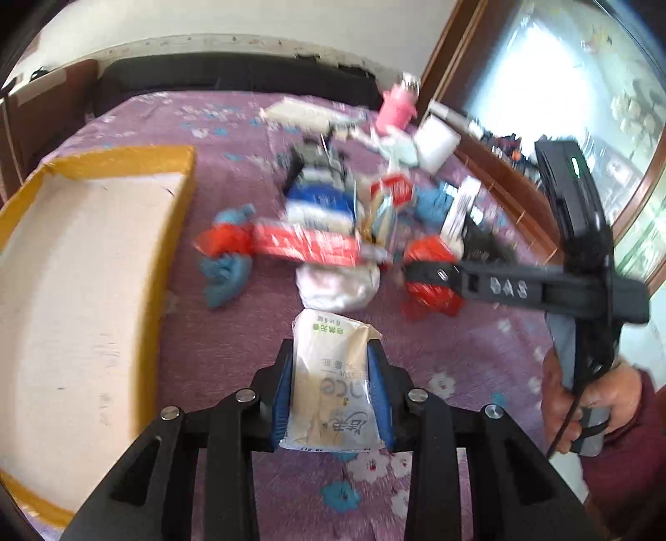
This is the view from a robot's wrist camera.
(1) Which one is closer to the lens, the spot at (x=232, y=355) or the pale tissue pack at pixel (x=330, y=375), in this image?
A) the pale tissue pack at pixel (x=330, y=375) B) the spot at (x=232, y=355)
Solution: A) the pale tissue pack at pixel (x=330, y=375)
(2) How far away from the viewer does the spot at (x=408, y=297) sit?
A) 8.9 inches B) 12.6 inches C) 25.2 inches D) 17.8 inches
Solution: A) 8.9 inches
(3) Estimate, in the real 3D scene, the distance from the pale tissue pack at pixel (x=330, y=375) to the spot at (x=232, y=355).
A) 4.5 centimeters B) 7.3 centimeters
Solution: B) 7.3 centimeters
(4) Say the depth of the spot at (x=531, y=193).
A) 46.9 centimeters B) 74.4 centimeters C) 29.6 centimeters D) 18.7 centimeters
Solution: B) 74.4 centimeters
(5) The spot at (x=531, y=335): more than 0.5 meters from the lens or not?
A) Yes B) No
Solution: B) No
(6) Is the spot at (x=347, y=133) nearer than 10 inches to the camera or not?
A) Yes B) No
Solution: B) No
